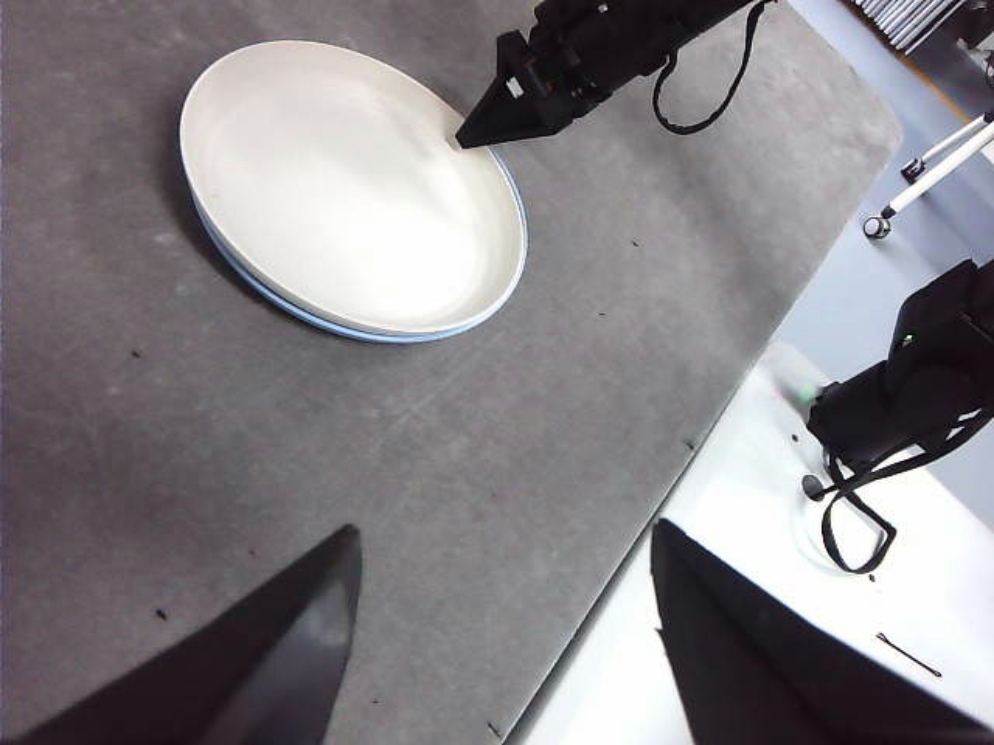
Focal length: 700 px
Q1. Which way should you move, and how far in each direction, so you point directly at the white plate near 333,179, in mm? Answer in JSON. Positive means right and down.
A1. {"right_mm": -109, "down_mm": -31}

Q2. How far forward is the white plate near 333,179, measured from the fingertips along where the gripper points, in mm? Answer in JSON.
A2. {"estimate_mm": 342}

